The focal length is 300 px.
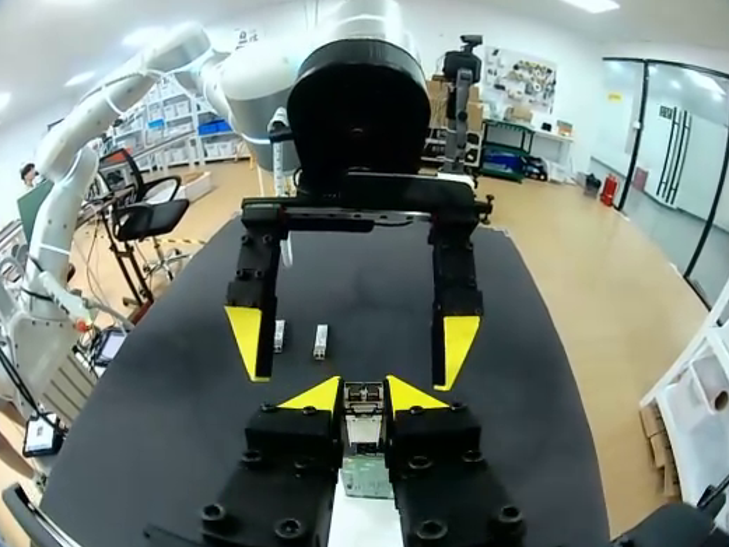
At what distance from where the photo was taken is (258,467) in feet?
0.206

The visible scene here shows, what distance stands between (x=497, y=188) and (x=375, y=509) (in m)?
3.397

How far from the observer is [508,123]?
3.095 meters

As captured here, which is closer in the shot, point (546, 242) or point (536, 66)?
point (546, 242)

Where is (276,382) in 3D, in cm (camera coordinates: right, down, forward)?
(-10.8, 13.3, 33.2)

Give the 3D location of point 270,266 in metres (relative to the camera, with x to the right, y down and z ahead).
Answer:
(-0.049, -0.004, 0.151)

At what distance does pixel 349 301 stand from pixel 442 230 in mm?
311

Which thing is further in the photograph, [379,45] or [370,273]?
[370,273]

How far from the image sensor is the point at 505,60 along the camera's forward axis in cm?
280.6

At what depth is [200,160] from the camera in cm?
375.5

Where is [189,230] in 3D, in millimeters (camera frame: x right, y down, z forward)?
(-1559, -384, 2282)

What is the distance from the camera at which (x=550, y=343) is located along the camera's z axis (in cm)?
36.9

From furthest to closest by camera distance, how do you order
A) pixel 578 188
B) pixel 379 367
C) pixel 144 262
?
pixel 578 188 → pixel 144 262 → pixel 379 367

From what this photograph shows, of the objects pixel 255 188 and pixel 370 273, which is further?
pixel 255 188

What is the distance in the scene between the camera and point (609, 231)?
232.9 centimetres

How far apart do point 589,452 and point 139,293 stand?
205.5 centimetres

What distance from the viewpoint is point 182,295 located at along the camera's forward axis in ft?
1.491

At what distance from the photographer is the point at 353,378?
1.117ft

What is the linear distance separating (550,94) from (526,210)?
2.185 metres

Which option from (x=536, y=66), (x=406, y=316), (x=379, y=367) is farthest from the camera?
(x=536, y=66)

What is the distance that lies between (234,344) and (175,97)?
15.928 ft

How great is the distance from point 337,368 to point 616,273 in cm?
248.7

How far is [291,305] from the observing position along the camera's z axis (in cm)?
44.5
